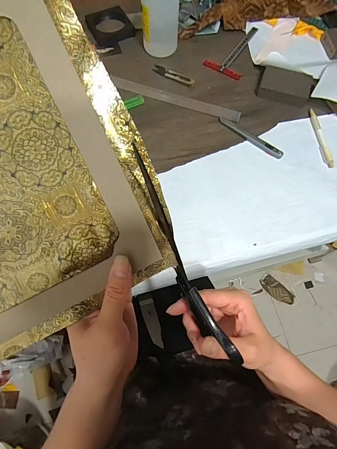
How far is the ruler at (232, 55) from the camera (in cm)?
63.0
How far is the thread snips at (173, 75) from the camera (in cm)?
59.7
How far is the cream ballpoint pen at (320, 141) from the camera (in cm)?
53.9
